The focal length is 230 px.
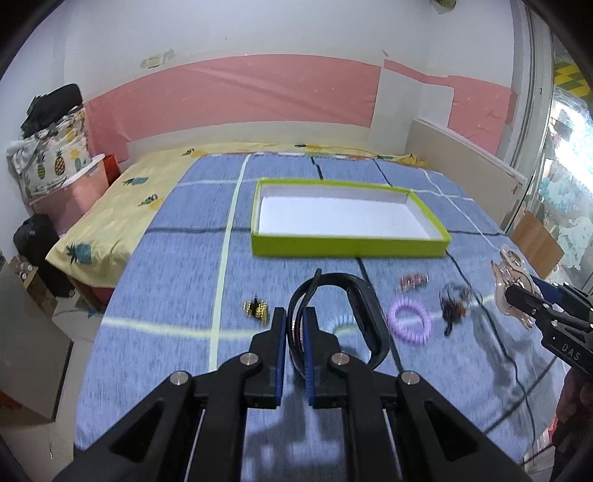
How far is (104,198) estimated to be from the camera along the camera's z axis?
2.804 ft

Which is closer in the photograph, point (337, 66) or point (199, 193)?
point (199, 193)

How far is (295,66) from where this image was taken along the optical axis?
1.015 m

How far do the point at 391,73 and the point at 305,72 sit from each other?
0.565 m

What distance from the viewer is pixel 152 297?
20.8 cm

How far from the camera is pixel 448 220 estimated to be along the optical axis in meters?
0.376

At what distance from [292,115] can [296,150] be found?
0.244 metres

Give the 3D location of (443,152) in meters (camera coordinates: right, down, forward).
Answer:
(0.860, -0.583, 0.997)

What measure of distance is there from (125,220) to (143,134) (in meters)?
0.920

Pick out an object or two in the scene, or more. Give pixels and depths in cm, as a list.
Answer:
- black loop-shaped wristband (365, 312): 11.8 cm
- blue checked bedspread (178, 282): 22.7 cm
- yellow pineapple-print sheet (111, 223): 70.5 cm

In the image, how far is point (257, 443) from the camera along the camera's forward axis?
0.395ft

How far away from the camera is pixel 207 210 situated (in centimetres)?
33.4

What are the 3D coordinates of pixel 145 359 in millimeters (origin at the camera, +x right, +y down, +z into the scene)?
(-132, 94, 157)

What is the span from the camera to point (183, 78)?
97.2 centimetres

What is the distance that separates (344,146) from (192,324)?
59.31 inches

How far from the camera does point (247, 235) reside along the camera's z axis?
29.3 cm

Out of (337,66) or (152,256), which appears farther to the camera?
(337,66)

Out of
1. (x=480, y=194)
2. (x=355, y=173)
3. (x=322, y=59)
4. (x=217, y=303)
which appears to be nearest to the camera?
(x=217, y=303)
